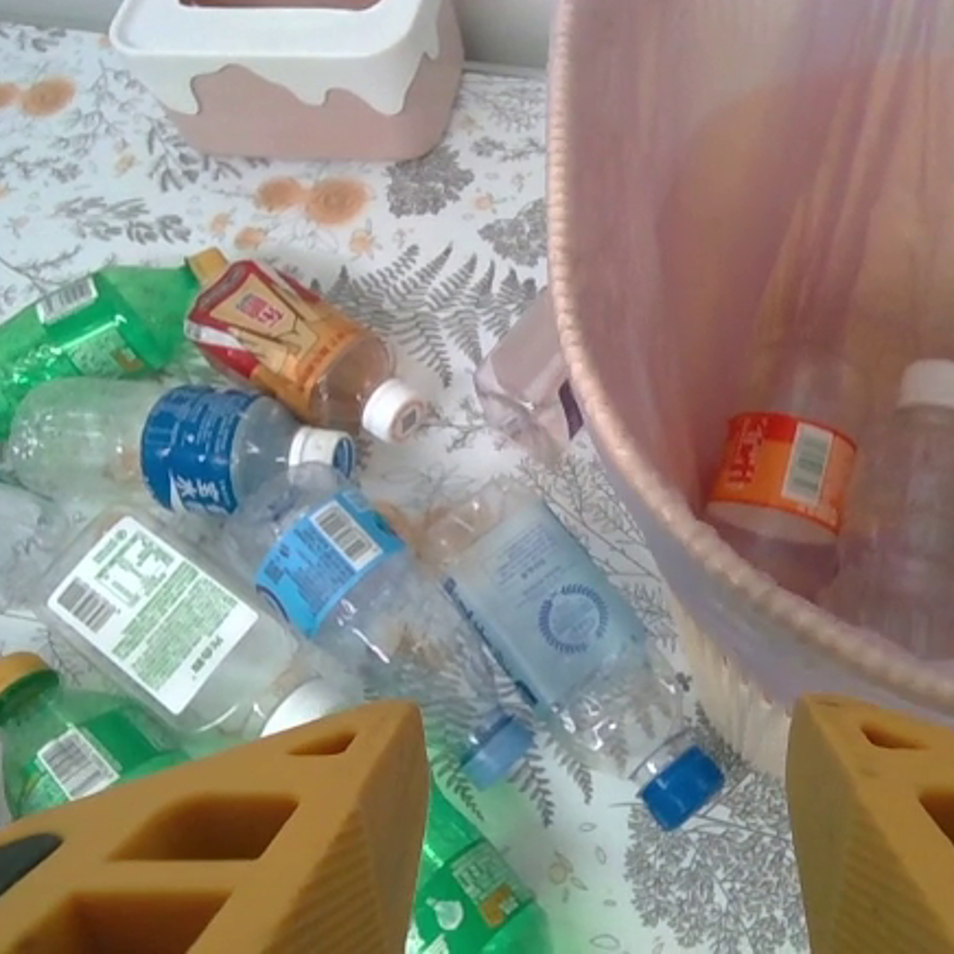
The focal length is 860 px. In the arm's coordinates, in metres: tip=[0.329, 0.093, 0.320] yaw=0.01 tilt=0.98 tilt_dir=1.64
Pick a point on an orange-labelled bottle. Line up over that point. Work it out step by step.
Orange-labelled bottle: pixel (780, 478)
Going straight down, the gripper lands at: (671, 867)
Error right in the image: about 0.052 m
Error up in the image: about 0.140 m
Image right, in the arm's axes = (cos(yaw), sin(yaw)) = (cos(0.01), sin(0.01)) = (1.000, 0.010)
Image up, in the arm's axes = (-sin(yaw), cos(yaw)) = (-0.010, 1.000)
Move = error right * image right + error up * image up = 0.052 * (1.000, 0.010) + 0.140 * (-0.010, 1.000) = (0.051, 0.141) m
Target = tip + move = (0.329, 0.093) + (0.051, 0.141) = (0.380, 0.234) m
Distance to move = sqrt(0.051^2 + 0.141^2) = 0.150 m
Already lined up (within 0.02 m)? 0.150 >= 0.02, so no
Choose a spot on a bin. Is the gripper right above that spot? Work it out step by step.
Bin: pixel (622, 432)
Going straight down, the gripper lands at: (671, 867)
Error right in the image: about 0.001 m
Error up in the image: about 0.039 m
Image right, in the arm's axes = (cos(yaw), sin(yaw)) = (cos(0.01), sin(0.01)) = (1.000, 0.010)
Image up, in the arm's axes = (-sin(yaw), cos(yaw)) = (-0.010, 1.000)
Move = error right * image right + error up * image up = 0.001 * (1.000, 0.010) + 0.039 * (-0.010, 1.000) = (0.001, 0.039) m
Target = tip + move = (0.329, 0.093) + (0.001, 0.039) = (0.330, 0.132) m
Distance to move = sqrt(0.001^2 + 0.039^2) = 0.039 m
Lined up (within 0.02 m)? 0.039 >= 0.02, so no
